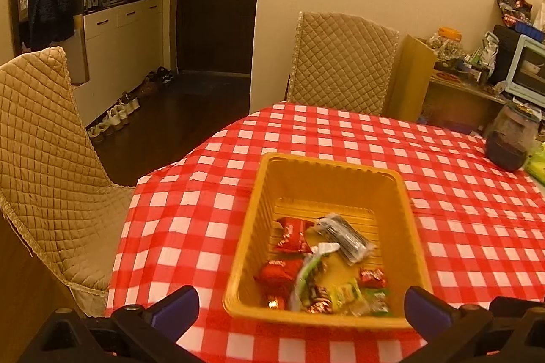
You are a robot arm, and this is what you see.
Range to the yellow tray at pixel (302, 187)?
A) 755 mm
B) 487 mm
B
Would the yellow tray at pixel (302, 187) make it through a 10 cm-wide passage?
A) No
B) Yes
A
